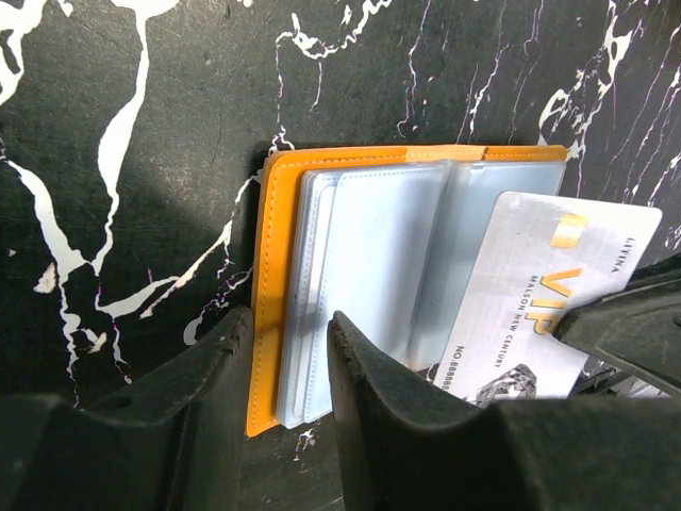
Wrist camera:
Determine whether the spot at pixel 464,112 is positioned farther from the camera than the spot at pixel 46,114. Format: JSON
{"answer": true}
Which is nearest the camera out of the spot at pixel 185,46 and the spot at pixel 160,325? Format: JSON
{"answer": "spot at pixel 185,46"}
how far is it the spot at pixel 160,325 to the spot at pixel 640,477
(Unit: cm) Format: JSON
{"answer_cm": 12.1}
How far away does the spot at pixel 306,112 sit from the point where this was shot, in cm? Format: JSON
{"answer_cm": 13.4}
Please determine how far apart the spot at pixel 185,46 and the spot at pixel 306,112 are. (Unit: cm) Format: JSON
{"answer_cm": 4.0}
If I'm looking through this camera, how far away is the spot at pixel 248,476, in cm? Format: JSON
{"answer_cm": 18.2}
Find the depth of the spot at pixel 640,477. (Unit: cm) Format: JSON
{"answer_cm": 3.2}
